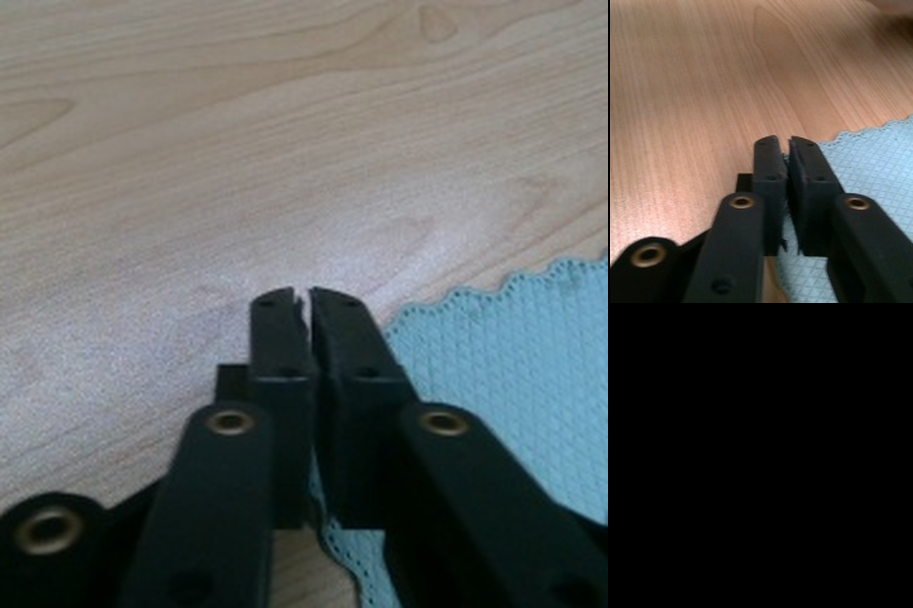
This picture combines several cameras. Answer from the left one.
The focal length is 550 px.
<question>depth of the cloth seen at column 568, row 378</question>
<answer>12.4 centimetres</answer>
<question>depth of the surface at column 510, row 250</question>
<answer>13.5 centimetres</answer>
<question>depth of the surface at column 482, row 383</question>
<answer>12.0 centimetres</answer>
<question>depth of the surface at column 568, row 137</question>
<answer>15.3 centimetres</answer>
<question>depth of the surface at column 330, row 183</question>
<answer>13.5 centimetres</answer>
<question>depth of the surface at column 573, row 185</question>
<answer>14.6 centimetres</answer>
